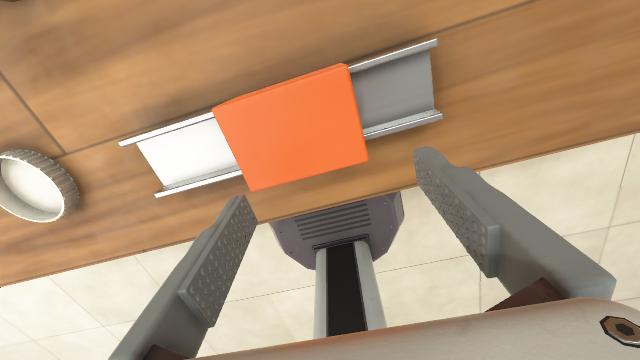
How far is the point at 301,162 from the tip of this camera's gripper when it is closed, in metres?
0.034

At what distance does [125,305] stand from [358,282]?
5.312ft

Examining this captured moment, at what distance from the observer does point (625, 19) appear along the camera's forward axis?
18.5 centimetres

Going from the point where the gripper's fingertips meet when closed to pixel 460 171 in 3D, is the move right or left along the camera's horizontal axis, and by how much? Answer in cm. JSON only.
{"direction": "right", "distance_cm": 5.2}

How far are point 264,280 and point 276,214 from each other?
4.207ft

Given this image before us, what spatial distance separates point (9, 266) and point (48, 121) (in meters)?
0.241

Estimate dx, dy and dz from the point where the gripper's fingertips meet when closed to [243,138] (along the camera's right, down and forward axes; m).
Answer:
(-0.057, -0.033, 0.016)

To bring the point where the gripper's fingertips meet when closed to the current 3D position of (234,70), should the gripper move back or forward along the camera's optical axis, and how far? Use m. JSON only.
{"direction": "forward", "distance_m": 0.060}

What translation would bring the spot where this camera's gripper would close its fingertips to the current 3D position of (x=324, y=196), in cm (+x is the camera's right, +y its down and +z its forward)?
(-0.1, 1.3, 11.4)

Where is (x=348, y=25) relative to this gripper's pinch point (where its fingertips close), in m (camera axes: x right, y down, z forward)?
(0.017, -0.126, 0.044)

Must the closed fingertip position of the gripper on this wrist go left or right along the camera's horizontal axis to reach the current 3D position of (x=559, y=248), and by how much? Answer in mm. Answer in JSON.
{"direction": "right", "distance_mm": 52}

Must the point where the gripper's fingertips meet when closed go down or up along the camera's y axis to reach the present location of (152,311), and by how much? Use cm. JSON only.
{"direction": "down", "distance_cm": 3.9}

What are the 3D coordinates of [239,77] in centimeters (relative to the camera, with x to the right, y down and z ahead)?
(-6.9, -8.8, 20.8)

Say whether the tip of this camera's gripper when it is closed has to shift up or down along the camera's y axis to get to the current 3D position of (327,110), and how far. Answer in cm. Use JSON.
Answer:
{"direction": "up", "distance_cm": 4.9}

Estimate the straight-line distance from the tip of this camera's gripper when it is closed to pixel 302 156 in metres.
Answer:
0.035

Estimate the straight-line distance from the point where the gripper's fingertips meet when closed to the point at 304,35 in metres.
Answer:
0.130

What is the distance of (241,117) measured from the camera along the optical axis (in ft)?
0.511

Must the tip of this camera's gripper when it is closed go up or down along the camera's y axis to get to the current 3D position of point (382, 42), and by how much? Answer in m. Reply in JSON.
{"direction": "up", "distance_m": 0.115}

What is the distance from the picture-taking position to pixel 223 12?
187 millimetres

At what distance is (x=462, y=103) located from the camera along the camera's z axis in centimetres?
21.5
